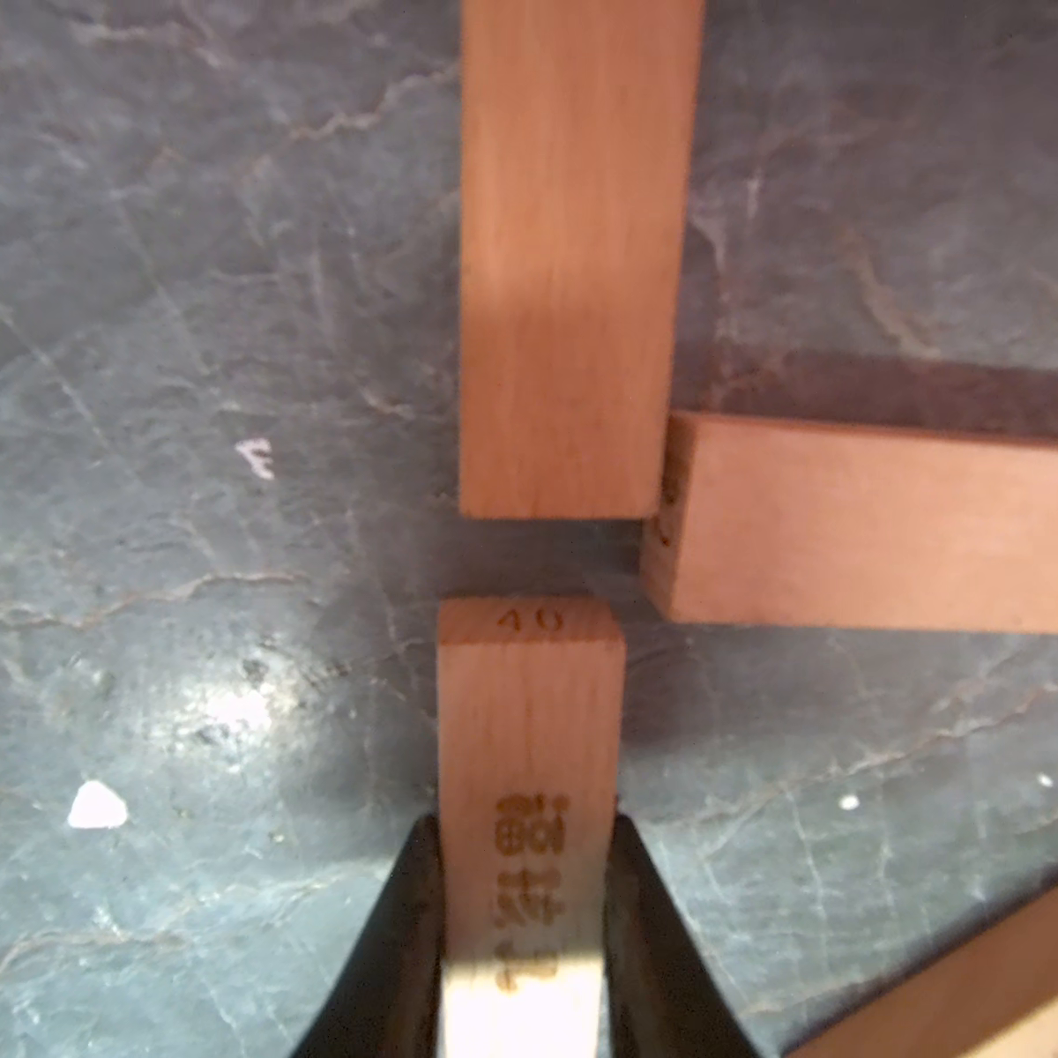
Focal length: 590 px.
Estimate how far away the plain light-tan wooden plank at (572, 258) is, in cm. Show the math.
Physical size ~ 2.5 cm
Edge pixels: (460, 258), (682, 259)
Size in pixels = sqrt((682 - 460)**2 + (259 - 258)**2) = 222 px
Depth = focal length * physical size / size in pixels = 590 * 2.5 / 222 = 6.6 cm
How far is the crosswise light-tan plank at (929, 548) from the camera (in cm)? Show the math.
Physical size ~ 2.6 cm
Edge pixels: (923, 631), (938, 435)
Size in pixels = sqrt((938 - 923)**2 + (631 - 435)**2) = 197 px
Depth = focal length * physical size / size in pixels = 590 * 2.6 / 197 = 7.8 cm
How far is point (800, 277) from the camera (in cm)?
8.3
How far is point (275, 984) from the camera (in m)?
0.105
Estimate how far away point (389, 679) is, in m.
0.093
